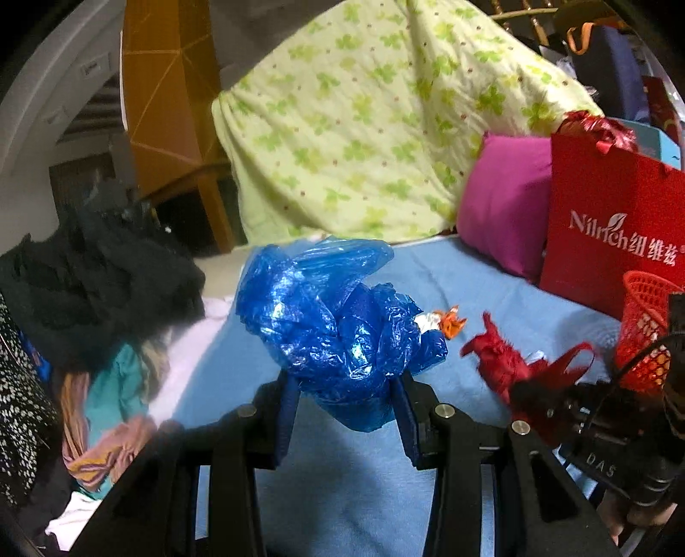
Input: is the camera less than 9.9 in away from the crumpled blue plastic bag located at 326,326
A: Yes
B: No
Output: A
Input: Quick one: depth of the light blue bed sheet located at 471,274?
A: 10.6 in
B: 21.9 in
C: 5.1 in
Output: B
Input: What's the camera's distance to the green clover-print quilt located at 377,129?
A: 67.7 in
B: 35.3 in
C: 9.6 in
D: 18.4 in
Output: B
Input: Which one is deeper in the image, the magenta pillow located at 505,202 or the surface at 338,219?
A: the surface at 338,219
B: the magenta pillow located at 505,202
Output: A
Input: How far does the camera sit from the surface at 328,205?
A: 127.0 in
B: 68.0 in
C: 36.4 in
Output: C
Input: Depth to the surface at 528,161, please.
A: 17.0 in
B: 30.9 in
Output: A
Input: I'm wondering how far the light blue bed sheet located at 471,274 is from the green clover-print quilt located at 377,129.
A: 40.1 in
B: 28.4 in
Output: B
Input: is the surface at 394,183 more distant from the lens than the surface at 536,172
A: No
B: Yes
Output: B
